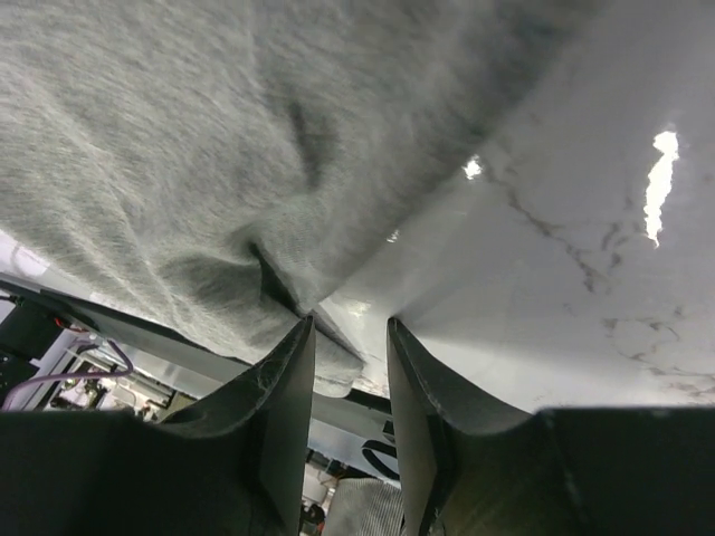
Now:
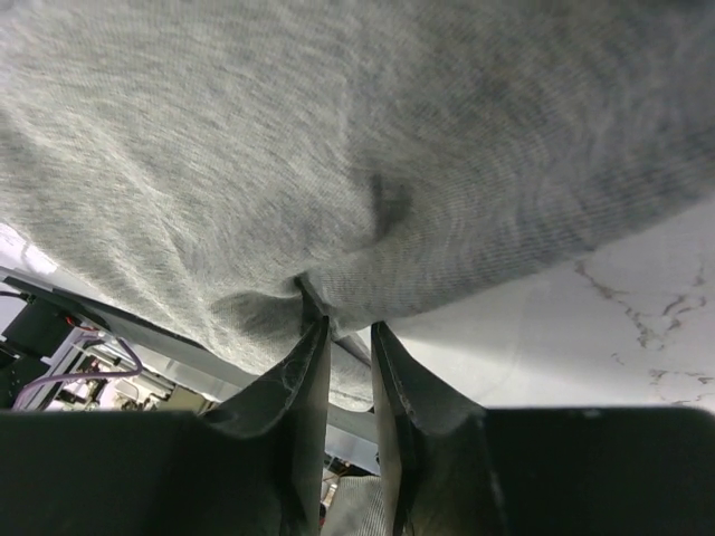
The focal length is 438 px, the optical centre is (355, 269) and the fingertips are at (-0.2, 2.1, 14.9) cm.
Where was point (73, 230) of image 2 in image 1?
[23, 200]
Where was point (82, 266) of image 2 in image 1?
[36, 239]
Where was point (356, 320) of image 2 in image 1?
[314, 286]
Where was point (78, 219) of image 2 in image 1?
[27, 187]
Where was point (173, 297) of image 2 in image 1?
[133, 272]
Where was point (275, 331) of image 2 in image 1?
[231, 299]
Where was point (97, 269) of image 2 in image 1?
[53, 243]
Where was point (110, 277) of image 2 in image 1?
[67, 252]
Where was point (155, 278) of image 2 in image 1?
[113, 251]
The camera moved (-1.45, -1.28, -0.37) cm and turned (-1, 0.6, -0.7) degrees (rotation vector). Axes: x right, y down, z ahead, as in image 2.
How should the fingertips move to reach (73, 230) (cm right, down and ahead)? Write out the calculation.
In image 1: (23, 200)
Lens distortion: small
Without the rotation = (23, 200) rotated by (1, -0.6, 0.7) degrees = (16, 187)
Shift in x = 16 - 73 = -57 px
Pixels from centre = 16 - 355 = -339 px
Depth = (focal length * move right - pixels from centre * move ahead) / shift = (438 * (-1.45) - (-339) * (-0.37)) / (-57) = (-635.1 - 125.43) / (-57) = -760.53 / (-57) = 13.3 cm
Right of the camera = (x - centre x) * depth / focal length = (73 - 355) * 13.3 / 438 = -8.6 cm
Down from the camera = (y - centre y) * depth / focal length = (230 - 269) * 13.3 / 438 = -1.2 cm
From the fingertips = (right, down, depth) - fingertips = (-8.6, -1.2, 13.3) - (-0.2, 2.1, 14.9) = (-8.4, -3.3, -1.6) cm
Is that point where the fingertips would close? no
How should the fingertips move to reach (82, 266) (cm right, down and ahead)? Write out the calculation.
In image 1: (36, 239)
Lens distortion: small
Without the rotation = (36, 239) rotated by (1, -0.6, 0.7) degrees = (29, 227)
Shift in x = 29 - 82 = -53 px
Pixels from centre = 29 - 355 = -326 px
Depth = (focal length * move right - pixels from centre * move ahead) / shift = (438 * (-1.45) - (-326) * (-0.37)) / (-53) = (-635.1 - 120.62) / (-53) = -755.72 / (-53) = 14.3 cm
Right of the camera = (x - centre x) * depth / focal length = (82 - 355) * 14.3 / 438 = -8.9 cm
Down from the camera = (y - centre y) * depth / focal length = (266 - 269) * 14.3 / 438 = -0.1 cm
From the fingertips = (right, down, depth) - fingertips = (-8.9, -0.1, 14.3) - (-0.2, 2.1, 14.9) = (-8.7, -2.2, -0.6) cm
Is that point where the fingertips would close? no
